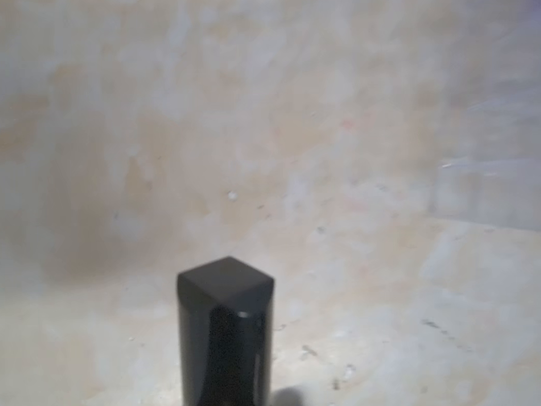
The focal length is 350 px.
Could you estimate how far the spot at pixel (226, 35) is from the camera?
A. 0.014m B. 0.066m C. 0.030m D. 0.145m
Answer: D
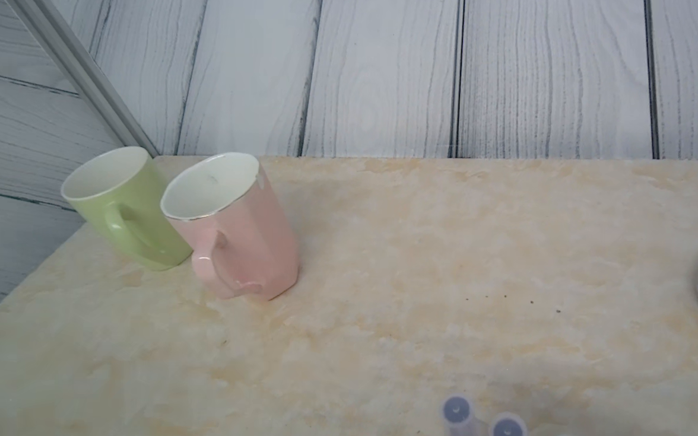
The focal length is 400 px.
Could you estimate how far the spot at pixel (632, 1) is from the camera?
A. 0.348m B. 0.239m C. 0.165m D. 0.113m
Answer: A
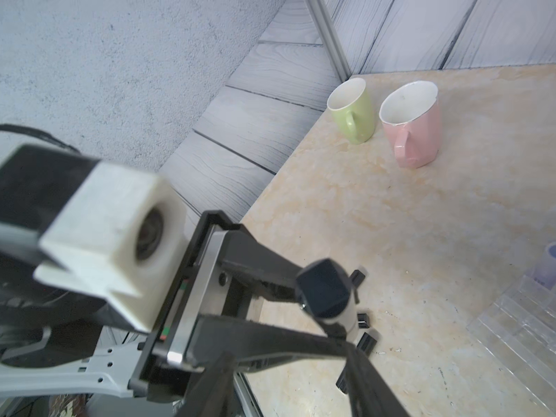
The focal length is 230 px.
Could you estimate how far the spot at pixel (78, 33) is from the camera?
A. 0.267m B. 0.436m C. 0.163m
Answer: B
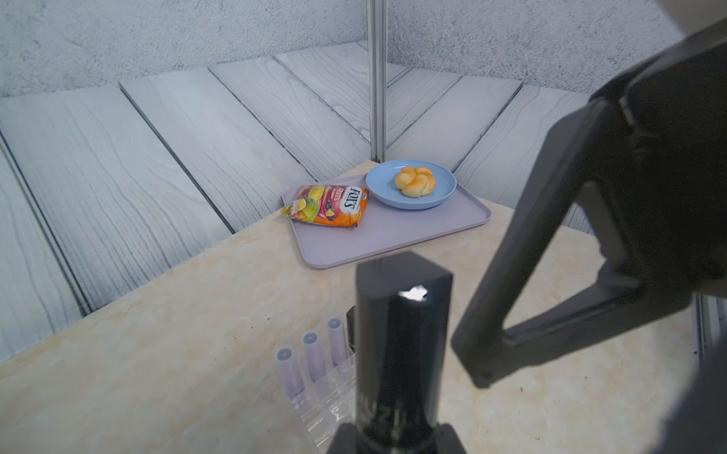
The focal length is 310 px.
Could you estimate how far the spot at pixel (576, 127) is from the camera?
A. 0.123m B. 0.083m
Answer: B
